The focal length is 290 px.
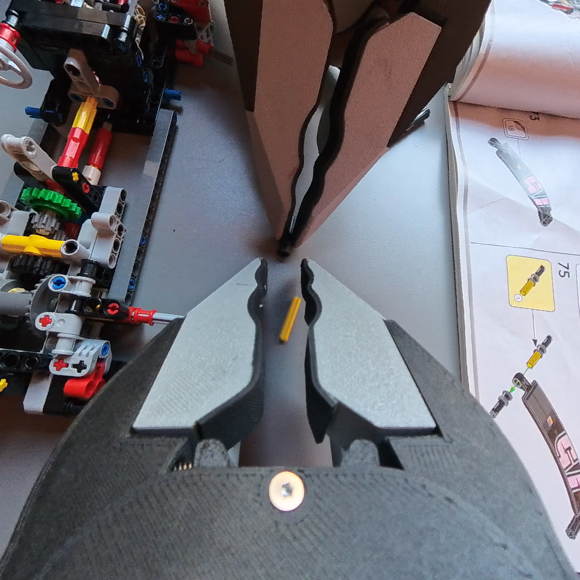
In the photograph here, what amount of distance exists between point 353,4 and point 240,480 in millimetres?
161

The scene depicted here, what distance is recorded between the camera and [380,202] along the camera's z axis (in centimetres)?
17.7

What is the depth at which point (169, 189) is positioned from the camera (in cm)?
16.7

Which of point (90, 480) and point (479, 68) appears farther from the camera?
point (479, 68)

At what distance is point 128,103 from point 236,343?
16.0 centimetres

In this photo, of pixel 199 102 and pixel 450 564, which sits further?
pixel 199 102

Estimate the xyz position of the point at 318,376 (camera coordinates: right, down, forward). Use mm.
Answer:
(7, 22, 76)

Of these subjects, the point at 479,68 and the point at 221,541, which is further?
the point at 479,68

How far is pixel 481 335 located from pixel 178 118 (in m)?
0.216

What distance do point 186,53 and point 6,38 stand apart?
0.294ft

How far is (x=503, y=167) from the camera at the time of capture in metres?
0.186

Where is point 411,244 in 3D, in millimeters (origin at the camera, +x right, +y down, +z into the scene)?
(70, -26, 171)

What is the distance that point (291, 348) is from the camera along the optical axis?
149mm

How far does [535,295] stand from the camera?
6.51 inches

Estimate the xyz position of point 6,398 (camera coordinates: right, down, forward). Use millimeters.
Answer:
(-129, 49, 131)

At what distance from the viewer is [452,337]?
159 millimetres

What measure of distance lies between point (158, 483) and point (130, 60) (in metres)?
0.176

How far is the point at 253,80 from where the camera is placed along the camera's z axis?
107 millimetres

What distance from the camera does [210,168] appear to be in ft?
0.567

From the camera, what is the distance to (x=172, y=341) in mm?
85

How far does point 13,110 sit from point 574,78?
0.332m
